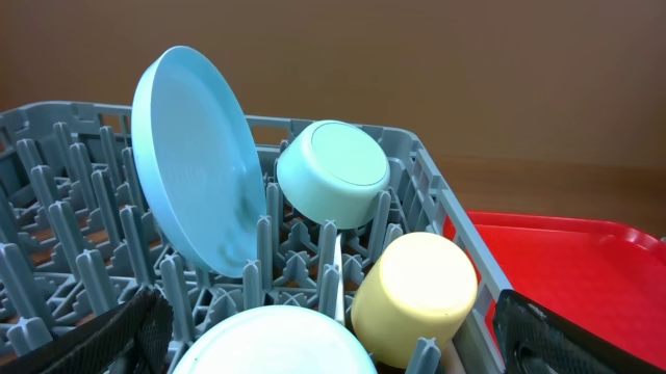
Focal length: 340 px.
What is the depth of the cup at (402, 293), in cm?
18.6
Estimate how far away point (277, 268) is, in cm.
32.7
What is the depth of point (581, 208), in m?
0.506
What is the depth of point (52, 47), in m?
0.522
